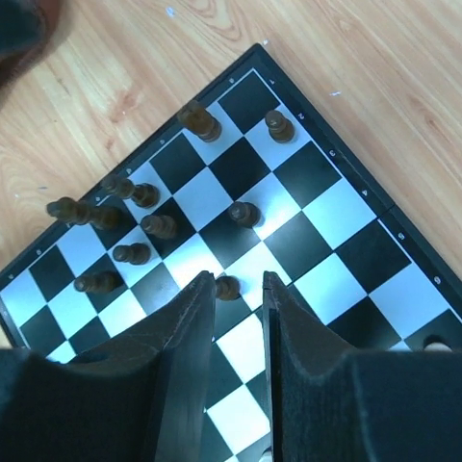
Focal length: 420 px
Figure out whether the dark pawn near 134,254 lies left or right of the hand.

left

How much more forward travel do the fingers need to be level with the board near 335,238?

about 0.077 meters

Should you shift left or right to be lined up with the board?

right

What's the approach distance from the fingertips to the dark pawn near 134,254?

about 0.082 meters

